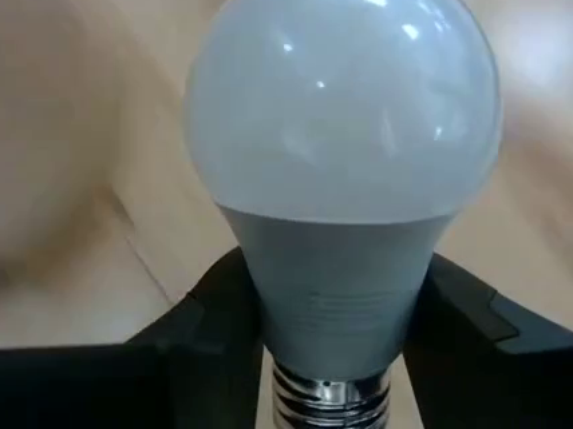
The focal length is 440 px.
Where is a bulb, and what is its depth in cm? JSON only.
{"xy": [346, 106], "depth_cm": 6.6}
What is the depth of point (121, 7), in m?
0.233
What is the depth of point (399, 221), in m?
0.070
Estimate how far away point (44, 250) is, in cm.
18.8
